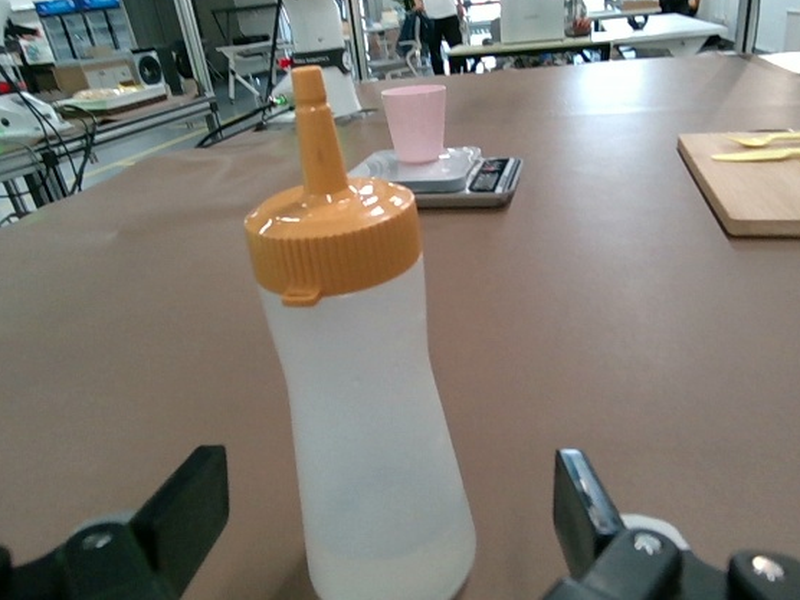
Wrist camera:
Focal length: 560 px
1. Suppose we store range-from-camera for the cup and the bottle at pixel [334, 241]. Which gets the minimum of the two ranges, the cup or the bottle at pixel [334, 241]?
the bottle
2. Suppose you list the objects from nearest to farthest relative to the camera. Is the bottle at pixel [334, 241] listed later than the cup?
no
